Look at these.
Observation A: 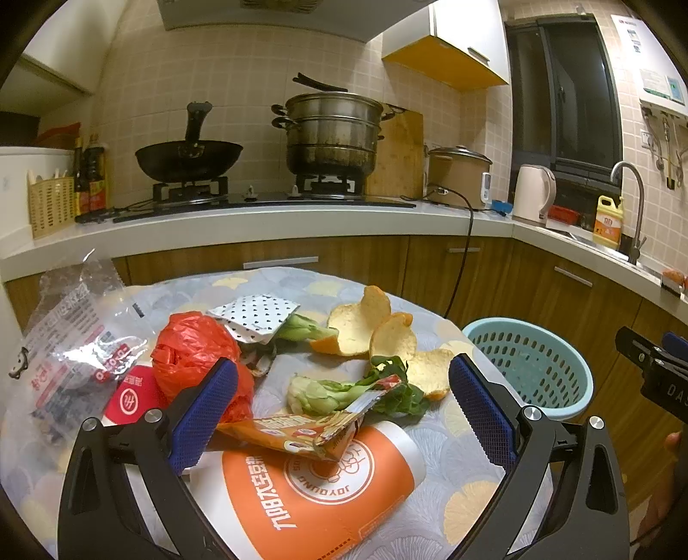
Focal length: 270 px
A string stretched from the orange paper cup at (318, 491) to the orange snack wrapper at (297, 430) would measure 1.5 in.
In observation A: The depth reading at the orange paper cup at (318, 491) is 3.7 in.
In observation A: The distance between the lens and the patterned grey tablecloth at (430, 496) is 5.1 in.
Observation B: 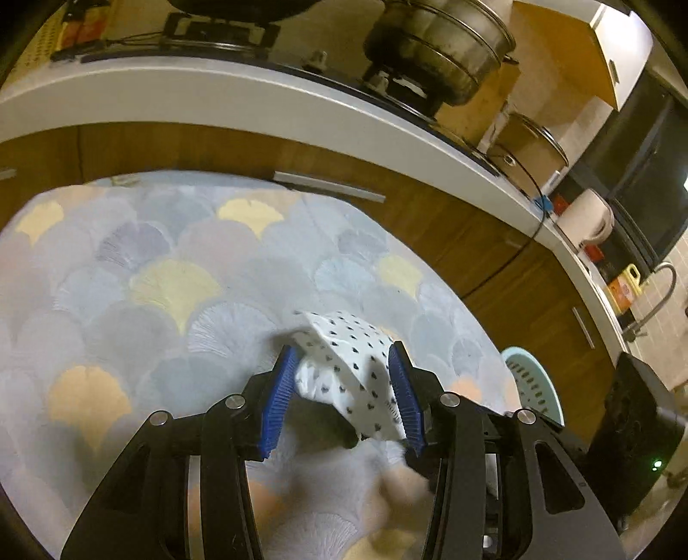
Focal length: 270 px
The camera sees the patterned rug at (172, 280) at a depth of 5.6 in.
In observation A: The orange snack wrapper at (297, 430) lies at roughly 4.9 in from the camera.
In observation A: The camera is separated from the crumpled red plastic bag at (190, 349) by 5.7 in.
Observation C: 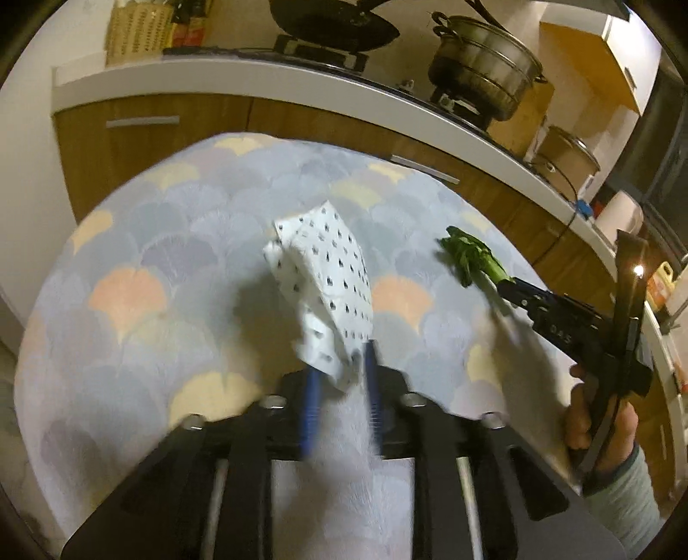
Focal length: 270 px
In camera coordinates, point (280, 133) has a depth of 13.3 in.
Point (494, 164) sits 15.8 in from the camera.
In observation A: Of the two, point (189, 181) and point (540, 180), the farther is point (540, 180).
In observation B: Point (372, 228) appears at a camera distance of 10.9 in.
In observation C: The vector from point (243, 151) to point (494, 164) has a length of 16.9 in.
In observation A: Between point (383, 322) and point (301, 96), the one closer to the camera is point (383, 322).
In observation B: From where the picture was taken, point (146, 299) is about 5.1 in away.
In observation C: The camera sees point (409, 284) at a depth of 8.5 in.
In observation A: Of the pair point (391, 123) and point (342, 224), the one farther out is point (391, 123).
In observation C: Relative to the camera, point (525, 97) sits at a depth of 27.5 in.
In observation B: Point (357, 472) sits 5.1 in from the camera.
